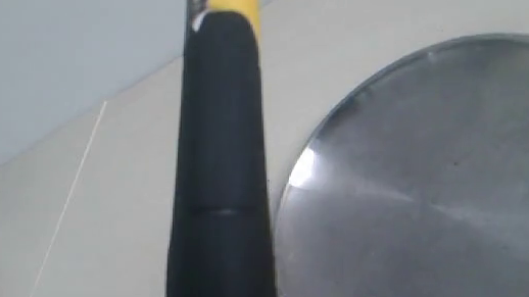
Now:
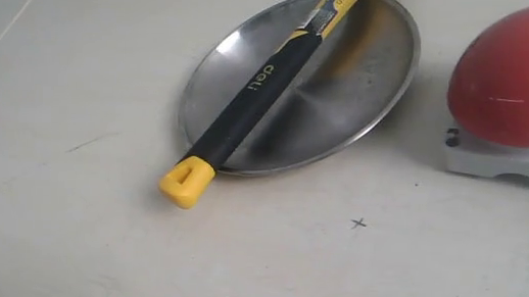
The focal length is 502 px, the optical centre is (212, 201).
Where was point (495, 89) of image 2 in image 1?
out of view
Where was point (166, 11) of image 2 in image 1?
hidden
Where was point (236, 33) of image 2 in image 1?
[309, 148]
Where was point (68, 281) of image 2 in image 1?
out of view
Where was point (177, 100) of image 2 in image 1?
hidden
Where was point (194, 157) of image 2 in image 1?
out of view
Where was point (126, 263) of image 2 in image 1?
out of view
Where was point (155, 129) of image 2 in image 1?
out of view
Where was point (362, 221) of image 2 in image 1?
out of view
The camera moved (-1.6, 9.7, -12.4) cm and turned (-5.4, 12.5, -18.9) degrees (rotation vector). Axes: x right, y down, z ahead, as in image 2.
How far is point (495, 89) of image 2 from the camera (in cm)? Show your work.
Match in image 1: out of view, so can't triangulate
Estimated depth ≈ 26.3 cm
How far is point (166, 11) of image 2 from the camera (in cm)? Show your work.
Match in image 1: hidden, so can't triangulate
Estimated depth ≈ 59.8 cm
